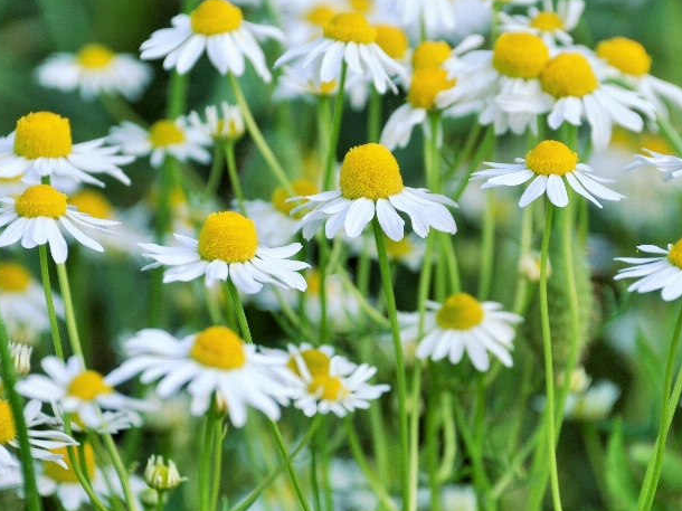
### From this vantage point, how far off is the daisy @ 207,370, in cm? Digits only.
20.3

### Roughly how long would you say the daisy @ 207,370 is, in cm? Digits only.
2.1

### Estimate the distance that separates the yellow disc floret @ 370,173 and the daisy @ 207,370. Answer in cm. Digits only.
4.1

